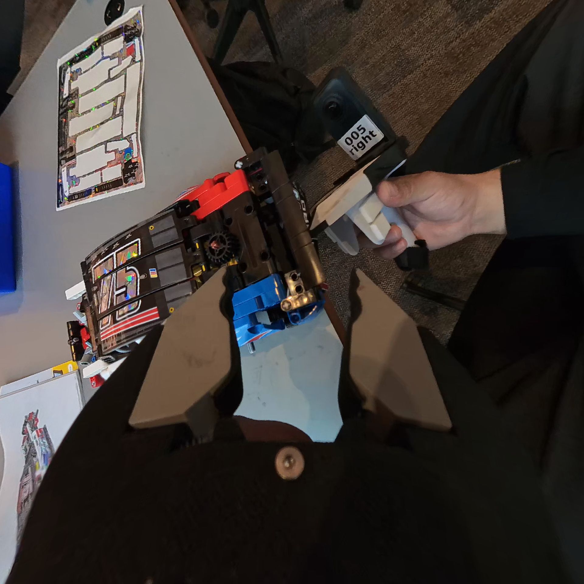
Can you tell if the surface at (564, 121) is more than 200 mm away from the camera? Yes
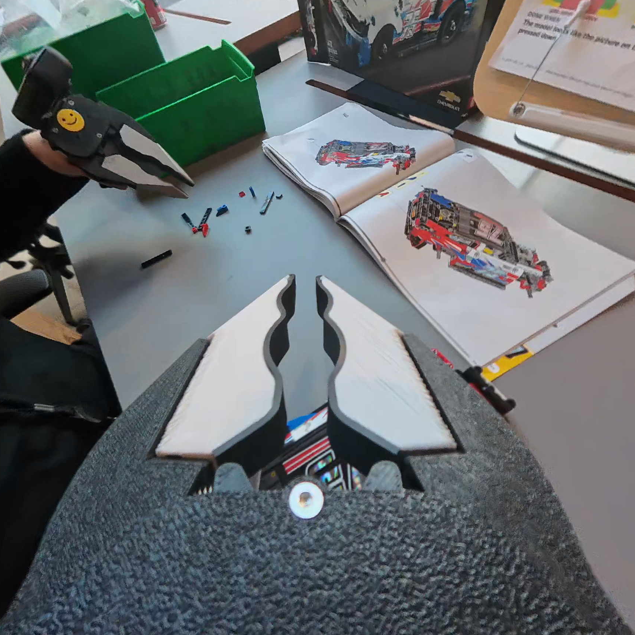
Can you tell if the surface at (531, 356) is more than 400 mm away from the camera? No
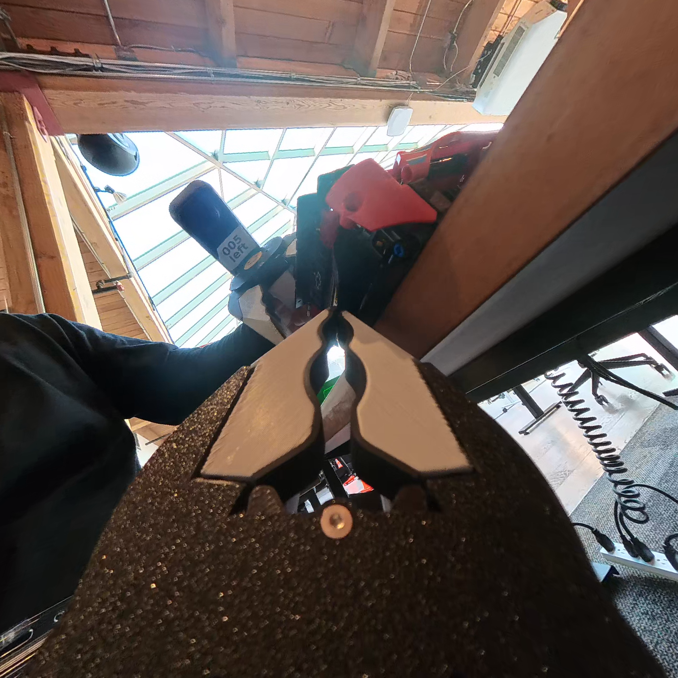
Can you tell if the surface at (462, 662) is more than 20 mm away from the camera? Yes
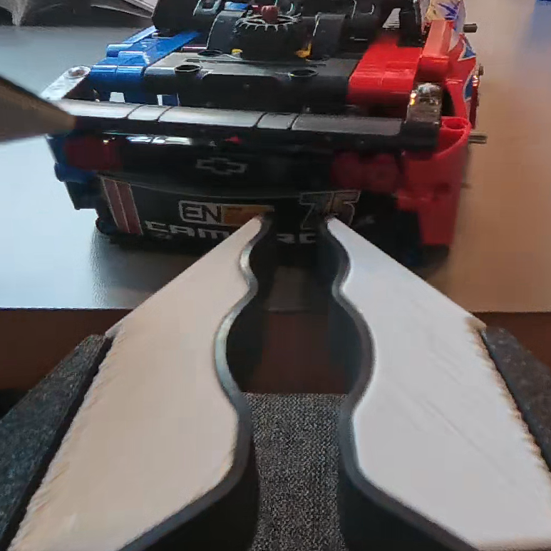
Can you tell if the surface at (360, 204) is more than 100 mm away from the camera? Yes
